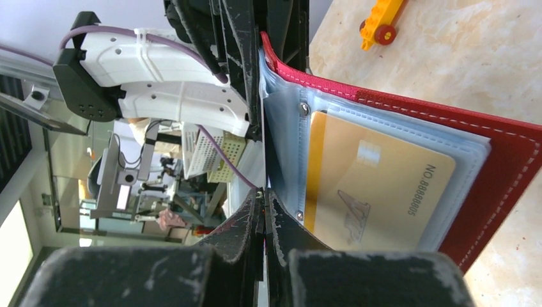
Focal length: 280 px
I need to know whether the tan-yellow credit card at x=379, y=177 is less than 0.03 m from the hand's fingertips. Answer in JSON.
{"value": false}
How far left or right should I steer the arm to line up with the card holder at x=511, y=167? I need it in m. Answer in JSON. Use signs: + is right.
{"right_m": 0.077}
